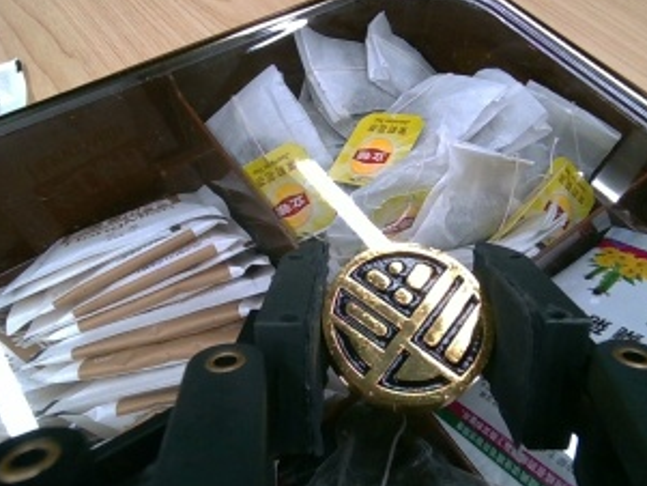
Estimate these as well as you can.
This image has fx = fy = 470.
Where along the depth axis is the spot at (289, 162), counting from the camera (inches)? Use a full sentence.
From the lens, the spot at (289, 162) is about 6.4 inches away.
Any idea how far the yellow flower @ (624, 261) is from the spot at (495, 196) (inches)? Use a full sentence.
The yellow flower @ (624, 261) and the spot at (495, 196) sit about 1.9 inches from each other.
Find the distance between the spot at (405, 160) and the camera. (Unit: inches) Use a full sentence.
Looking through the camera, the spot at (405, 160) is about 5.8 inches away.
